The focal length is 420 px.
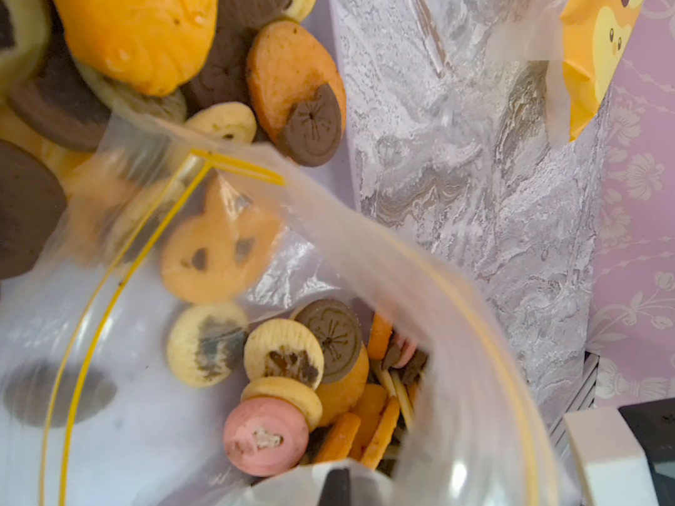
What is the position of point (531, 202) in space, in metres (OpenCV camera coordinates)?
(0.159, -0.039, 0.339)

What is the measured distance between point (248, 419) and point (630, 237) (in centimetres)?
55.3

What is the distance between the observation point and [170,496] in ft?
0.511

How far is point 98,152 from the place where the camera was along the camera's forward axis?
9.9 cm

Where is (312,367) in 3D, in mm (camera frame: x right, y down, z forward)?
(-9, 39, 156)

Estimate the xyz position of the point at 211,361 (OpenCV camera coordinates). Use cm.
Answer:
(-4.5, 3.6, 15.2)

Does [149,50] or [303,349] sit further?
[303,349]

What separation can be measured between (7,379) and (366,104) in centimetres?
16.1

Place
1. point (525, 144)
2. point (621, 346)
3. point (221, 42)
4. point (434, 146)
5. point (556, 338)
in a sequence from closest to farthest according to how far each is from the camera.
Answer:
1. point (221, 42)
2. point (434, 146)
3. point (525, 144)
4. point (556, 338)
5. point (621, 346)

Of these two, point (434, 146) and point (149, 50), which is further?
point (434, 146)

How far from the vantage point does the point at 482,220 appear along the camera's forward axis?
0.944ft

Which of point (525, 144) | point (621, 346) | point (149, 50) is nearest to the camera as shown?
point (149, 50)

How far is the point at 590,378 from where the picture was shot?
0.586m

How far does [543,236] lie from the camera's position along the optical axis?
1.208ft

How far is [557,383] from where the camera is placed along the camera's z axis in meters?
0.476

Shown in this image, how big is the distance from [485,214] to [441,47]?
0.370ft

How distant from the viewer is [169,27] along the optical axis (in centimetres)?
9.0

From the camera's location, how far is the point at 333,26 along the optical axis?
160mm

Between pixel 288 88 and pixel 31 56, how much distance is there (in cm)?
6.8

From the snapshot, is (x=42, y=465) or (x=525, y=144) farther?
(x=525, y=144)

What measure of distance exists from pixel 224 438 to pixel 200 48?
11.9 cm

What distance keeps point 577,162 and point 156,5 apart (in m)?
0.407

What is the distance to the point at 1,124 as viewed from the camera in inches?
3.58
